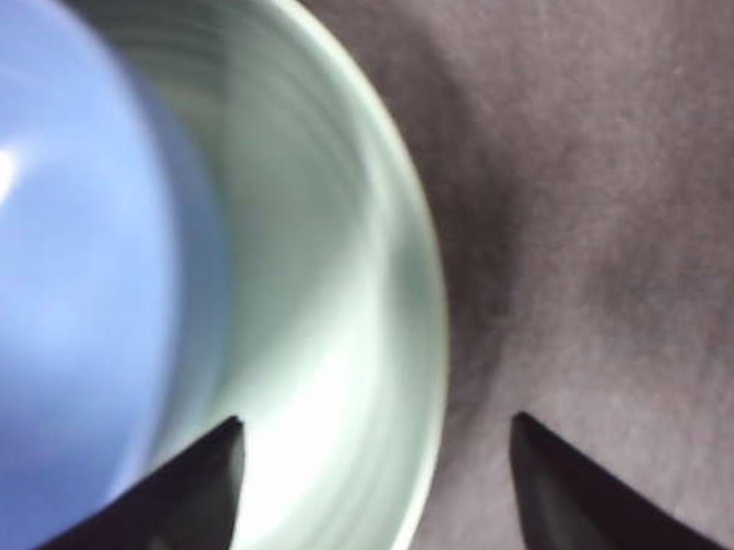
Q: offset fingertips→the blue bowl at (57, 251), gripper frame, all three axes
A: For the jaws to reach the blue bowl, they need to travel 9.1 cm to the left, 0.8 cm up and 7.9 cm forward.
